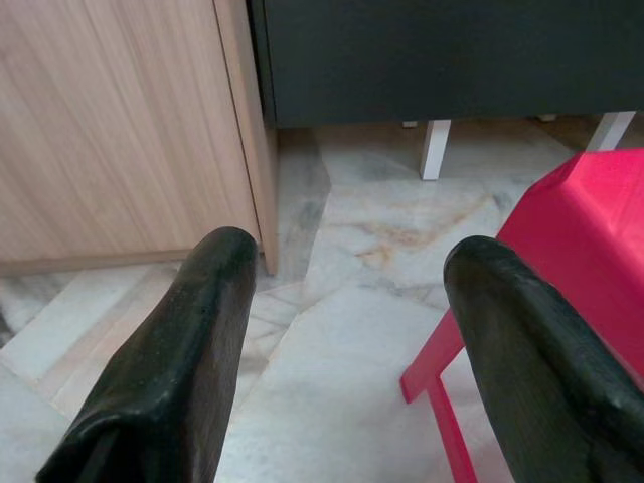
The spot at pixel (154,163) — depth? 56.2 centimetres from the camera.
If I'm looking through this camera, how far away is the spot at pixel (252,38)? I'd say 60.8 centimetres.
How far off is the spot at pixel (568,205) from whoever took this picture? Estimated at 26.6 centimetres.
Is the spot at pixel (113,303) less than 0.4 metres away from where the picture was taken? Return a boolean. False
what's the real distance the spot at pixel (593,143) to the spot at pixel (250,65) roughly 79.0 centimetres
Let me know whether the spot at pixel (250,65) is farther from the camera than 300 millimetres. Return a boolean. True
